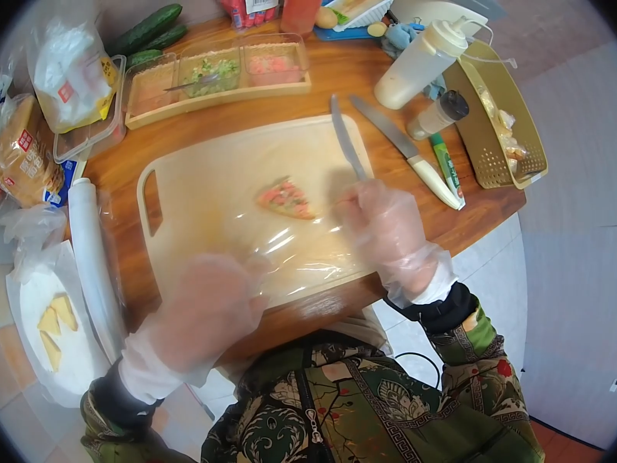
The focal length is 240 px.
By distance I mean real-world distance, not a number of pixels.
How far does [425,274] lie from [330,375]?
0.547 feet

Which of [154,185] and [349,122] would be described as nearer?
[154,185]

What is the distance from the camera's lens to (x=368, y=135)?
33.4 centimetres

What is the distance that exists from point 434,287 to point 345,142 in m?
0.23

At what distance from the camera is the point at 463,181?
382 millimetres

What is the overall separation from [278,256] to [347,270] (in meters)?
0.10

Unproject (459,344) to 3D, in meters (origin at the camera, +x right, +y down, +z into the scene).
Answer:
(0.191, 0.142, 0.232)

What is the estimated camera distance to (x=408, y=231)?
235mm

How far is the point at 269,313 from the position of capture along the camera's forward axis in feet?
0.98

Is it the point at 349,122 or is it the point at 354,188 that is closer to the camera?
the point at 354,188

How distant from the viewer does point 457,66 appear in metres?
0.28

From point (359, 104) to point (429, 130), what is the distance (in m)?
0.12

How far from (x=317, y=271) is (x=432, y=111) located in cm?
28.4

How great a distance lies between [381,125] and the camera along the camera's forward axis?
340 millimetres

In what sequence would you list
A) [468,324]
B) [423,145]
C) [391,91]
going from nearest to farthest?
[468,324] < [391,91] < [423,145]

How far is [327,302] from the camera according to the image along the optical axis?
318 millimetres

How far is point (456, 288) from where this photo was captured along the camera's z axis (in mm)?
234

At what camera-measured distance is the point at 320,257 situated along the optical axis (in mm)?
310

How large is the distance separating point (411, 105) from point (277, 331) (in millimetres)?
426

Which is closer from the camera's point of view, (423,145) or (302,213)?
(302,213)

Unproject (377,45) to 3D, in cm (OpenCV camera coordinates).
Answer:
(13.8, -38.0, 35.6)

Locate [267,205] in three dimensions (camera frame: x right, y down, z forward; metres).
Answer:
(-0.050, -0.032, 0.286)

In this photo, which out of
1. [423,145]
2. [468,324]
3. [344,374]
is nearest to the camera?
[468,324]
